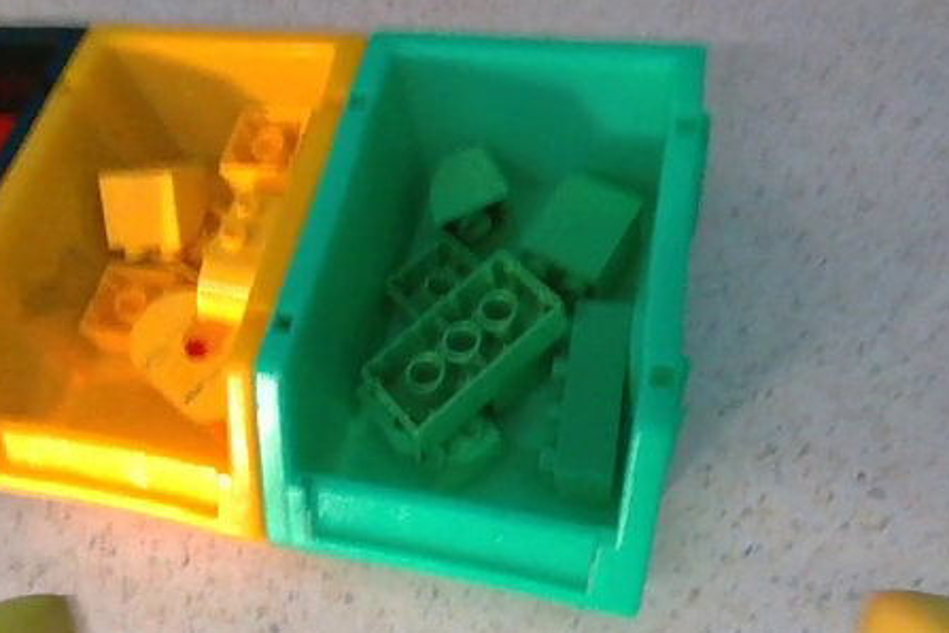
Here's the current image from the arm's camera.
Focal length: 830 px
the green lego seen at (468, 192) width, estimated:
3 cm.
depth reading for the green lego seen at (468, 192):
32 cm.
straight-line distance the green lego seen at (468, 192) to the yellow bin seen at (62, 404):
18 cm.
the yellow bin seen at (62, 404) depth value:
33 cm.
